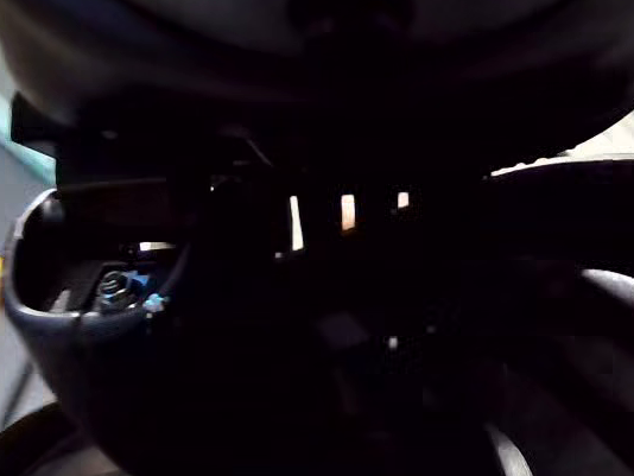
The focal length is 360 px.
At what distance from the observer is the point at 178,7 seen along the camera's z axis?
0.151 ft

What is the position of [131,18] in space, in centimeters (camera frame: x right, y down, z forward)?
(-2.4, -2.8, 4.7)

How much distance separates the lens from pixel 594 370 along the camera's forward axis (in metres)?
0.081

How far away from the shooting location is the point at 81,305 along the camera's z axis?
6.1cm

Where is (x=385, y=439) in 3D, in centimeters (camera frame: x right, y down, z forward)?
(1.5, 4.3, 7.6)

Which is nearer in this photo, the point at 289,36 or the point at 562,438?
the point at 289,36

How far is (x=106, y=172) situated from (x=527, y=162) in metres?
0.083

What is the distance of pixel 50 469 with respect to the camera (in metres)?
0.141

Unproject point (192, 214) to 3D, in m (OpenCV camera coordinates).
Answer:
(-0.025, -0.005, 0.074)

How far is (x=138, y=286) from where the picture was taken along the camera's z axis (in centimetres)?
6.3

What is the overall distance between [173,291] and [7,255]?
3.3 centimetres

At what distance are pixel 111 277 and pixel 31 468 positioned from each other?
0.137m

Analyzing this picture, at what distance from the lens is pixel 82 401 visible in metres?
0.060

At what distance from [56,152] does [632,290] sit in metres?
0.126

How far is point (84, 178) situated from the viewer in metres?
0.067

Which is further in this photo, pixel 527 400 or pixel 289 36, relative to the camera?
pixel 527 400

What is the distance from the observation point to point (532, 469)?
0.080m

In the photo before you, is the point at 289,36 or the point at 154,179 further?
the point at 154,179

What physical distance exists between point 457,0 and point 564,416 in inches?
3.49

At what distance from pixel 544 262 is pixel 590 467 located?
0.152ft

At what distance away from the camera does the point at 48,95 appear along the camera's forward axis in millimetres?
61
